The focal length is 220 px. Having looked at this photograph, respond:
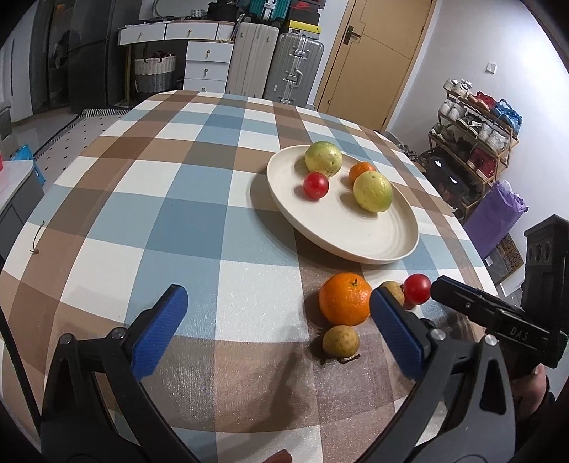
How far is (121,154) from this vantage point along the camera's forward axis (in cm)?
23.0

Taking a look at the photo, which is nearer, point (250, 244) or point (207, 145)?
point (250, 244)

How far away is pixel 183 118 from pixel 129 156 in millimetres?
152

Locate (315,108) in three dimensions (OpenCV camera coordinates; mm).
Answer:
(407, -1237, 2118)

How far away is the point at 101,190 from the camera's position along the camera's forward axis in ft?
0.60

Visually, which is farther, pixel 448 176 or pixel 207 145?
pixel 448 176

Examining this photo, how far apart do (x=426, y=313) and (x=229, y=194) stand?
9.77 inches

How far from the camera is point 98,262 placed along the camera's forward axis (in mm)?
132

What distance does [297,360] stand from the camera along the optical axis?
129 mm

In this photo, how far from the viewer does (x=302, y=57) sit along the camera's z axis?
1.27 metres

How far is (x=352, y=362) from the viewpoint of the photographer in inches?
5.26

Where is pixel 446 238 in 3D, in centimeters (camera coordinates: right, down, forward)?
(28.7, 2.5, 29.2)

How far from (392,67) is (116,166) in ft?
8.74

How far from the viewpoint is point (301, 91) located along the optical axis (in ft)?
4.90

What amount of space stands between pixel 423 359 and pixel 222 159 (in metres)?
0.28

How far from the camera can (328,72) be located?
1.81 meters

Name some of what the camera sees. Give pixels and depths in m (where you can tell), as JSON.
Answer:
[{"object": "purple bag", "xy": [494, 217]}, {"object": "shoe rack", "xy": [477, 142]}, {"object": "wooden door", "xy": [373, 53], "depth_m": 1.618}, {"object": "woven basket", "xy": [155, 73], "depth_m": 1.193}, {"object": "plate", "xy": [356, 232], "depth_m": 0.232}]

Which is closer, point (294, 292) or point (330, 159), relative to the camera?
point (294, 292)
